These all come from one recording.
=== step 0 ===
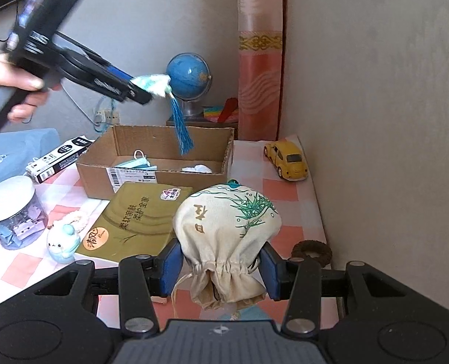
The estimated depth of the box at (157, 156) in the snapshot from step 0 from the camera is 493 mm.
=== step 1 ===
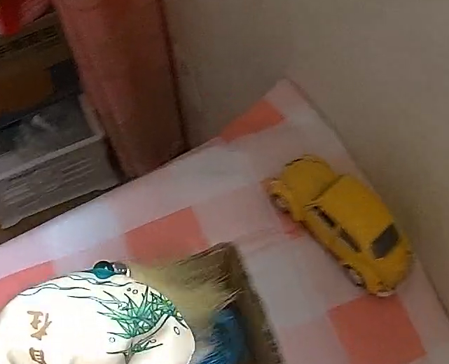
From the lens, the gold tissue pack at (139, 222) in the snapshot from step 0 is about 276 mm away.
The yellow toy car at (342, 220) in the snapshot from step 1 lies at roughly 339 mm from the camera.
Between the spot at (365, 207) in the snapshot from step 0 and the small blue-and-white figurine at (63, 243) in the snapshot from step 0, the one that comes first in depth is the spot at (365, 207) in the snapshot from step 0.
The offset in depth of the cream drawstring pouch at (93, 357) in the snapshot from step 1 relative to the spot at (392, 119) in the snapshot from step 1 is -220 mm.
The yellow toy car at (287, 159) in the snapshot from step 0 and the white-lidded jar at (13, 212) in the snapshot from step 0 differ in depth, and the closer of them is the white-lidded jar.
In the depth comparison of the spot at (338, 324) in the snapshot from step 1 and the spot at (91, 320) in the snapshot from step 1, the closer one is the spot at (91, 320) in the snapshot from step 1.
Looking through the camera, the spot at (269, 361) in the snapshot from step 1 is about 275 mm away.
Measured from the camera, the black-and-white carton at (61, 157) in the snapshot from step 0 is 496 mm away.
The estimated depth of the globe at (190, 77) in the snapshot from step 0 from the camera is 1087 mm.
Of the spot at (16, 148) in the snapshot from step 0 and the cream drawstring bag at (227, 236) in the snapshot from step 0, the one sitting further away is the spot at (16, 148) in the snapshot from step 0.
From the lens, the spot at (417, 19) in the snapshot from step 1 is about 274 mm away.
